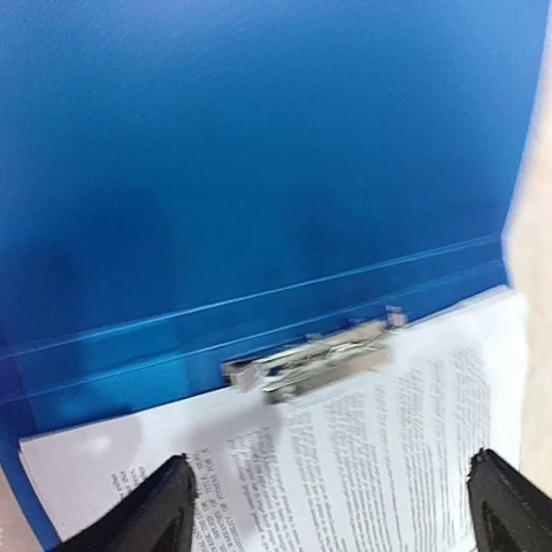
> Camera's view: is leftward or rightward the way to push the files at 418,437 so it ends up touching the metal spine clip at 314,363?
Leftward.
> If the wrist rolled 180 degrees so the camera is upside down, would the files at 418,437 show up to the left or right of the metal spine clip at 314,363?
Left.
